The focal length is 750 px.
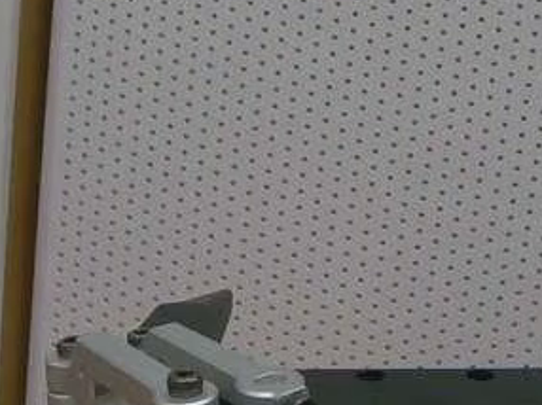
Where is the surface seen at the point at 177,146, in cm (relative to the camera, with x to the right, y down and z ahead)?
(-9.1, -5.6, 75.6)

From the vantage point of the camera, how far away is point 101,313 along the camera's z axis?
0.805 metres

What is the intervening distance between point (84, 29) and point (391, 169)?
33.3cm

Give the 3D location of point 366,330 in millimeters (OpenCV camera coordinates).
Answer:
(96, 126, 747)

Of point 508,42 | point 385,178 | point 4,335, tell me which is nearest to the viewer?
point 508,42

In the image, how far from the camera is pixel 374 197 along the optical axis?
72.2 cm

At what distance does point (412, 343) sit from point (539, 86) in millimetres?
280

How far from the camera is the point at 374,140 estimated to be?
2.337ft

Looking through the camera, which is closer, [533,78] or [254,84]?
[533,78]

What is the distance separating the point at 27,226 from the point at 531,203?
511 millimetres

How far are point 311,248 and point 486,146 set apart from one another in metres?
0.197

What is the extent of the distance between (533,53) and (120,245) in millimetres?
450

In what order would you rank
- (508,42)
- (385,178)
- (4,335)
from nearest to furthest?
(508,42) < (385,178) < (4,335)

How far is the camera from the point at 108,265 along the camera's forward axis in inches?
31.26

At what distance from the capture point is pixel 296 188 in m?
0.737

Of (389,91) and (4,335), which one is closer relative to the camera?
(389,91)

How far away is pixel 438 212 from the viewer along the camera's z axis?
71.1cm

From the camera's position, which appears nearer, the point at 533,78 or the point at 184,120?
the point at 533,78

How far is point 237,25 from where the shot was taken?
0.721m

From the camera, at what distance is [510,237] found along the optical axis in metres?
0.701

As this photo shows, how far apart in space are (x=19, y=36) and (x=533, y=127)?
50.9cm

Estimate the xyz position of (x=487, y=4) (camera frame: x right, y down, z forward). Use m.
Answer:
(0.202, -0.184, 0.666)

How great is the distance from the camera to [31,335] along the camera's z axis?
829 millimetres
